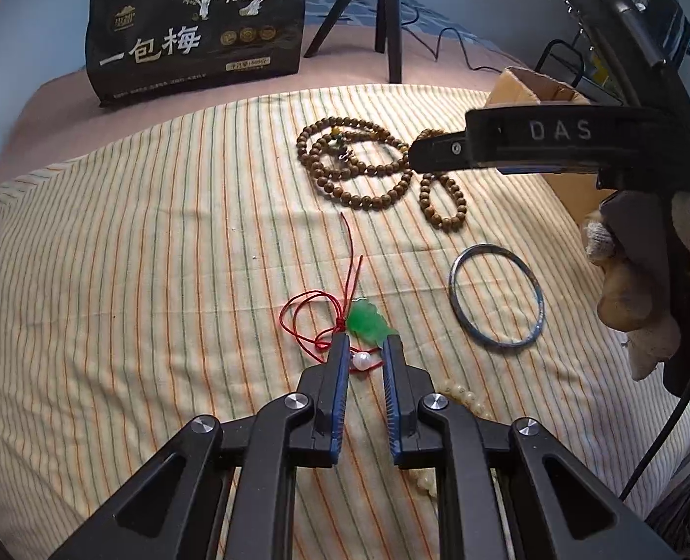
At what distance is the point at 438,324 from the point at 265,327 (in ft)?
0.291

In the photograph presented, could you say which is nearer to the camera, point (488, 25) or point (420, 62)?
point (420, 62)

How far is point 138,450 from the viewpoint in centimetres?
10.4

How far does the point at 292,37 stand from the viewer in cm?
23.2

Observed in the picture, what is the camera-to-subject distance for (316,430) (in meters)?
0.069

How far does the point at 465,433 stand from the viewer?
0.210 ft

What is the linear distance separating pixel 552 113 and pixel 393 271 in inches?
4.53

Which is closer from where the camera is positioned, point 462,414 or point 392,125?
point 462,414

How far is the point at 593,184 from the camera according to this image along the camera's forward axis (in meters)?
0.177

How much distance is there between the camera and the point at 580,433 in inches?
5.12

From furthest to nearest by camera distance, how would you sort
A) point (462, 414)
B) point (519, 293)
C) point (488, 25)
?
1. point (488, 25)
2. point (519, 293)
3. point (462, 414)

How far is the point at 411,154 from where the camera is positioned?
14.5 cm

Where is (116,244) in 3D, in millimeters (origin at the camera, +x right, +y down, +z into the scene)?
(-142, -20, 148)

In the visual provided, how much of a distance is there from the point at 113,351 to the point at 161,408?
0.136ft

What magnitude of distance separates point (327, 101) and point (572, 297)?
260 mm

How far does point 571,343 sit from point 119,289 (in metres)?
0.282

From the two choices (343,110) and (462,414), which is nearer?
(462,414)

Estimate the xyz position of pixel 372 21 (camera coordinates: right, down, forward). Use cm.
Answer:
(4.7, -54.4, 46.6)

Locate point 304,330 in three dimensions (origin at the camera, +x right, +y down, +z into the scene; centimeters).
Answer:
(-2.0, 2.5, 14.4)

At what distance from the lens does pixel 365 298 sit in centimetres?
15.6

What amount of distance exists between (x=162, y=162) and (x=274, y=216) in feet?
0.352

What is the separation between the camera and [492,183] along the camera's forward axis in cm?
21.6

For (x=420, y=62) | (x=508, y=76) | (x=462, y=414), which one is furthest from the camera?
(x=420, y=62)
